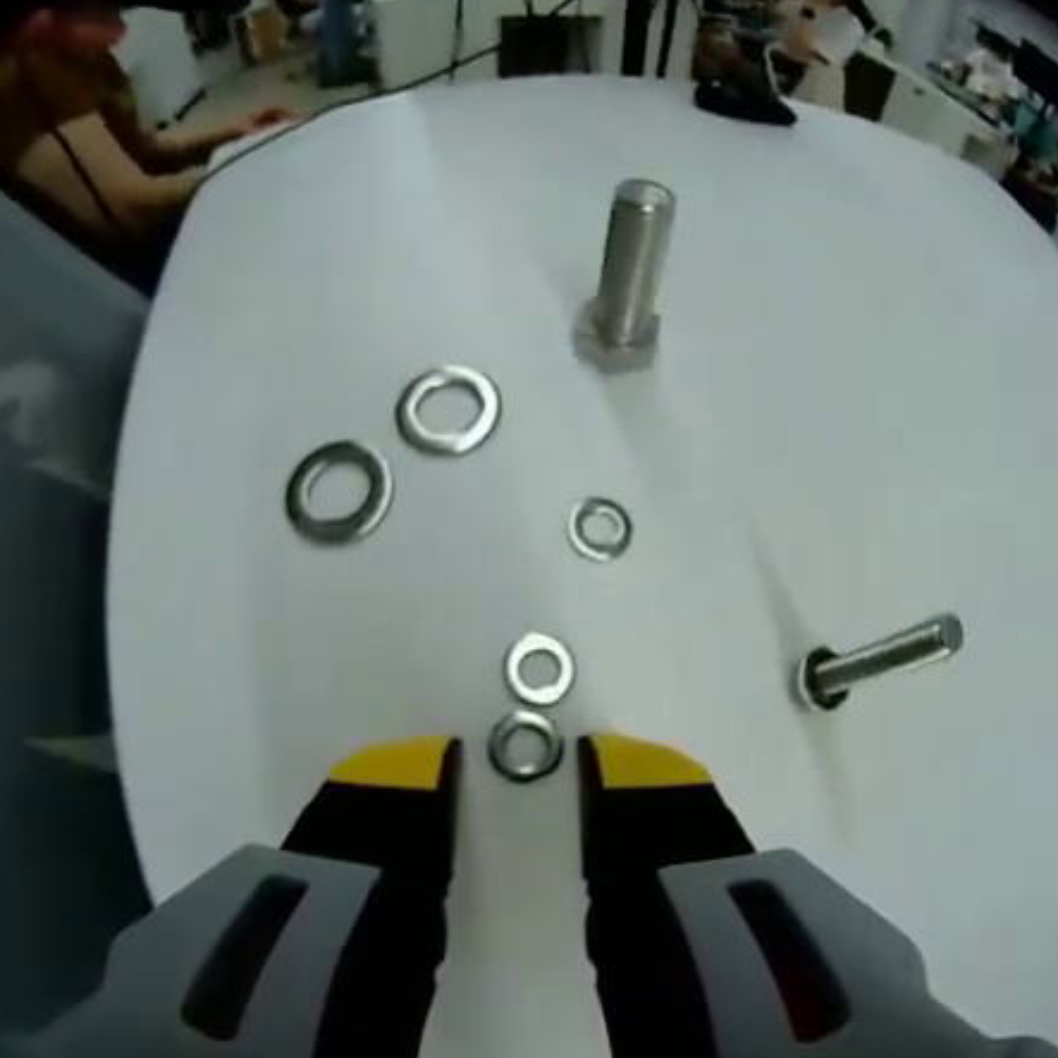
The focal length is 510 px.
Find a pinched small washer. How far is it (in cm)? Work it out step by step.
Position in the image: (538, 643)
Opposite edges: (505, 669), (574, 669)
Size in the image = 574 − 505 = 69 px
Physical size ≈ 1.9 cm
Depth = focal length × physical size ÷ size in the image = 510 × 1.9 ÷ 69 = 14.0 cm
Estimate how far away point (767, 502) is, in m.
0.150
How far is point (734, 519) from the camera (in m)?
0.148
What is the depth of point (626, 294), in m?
0.148
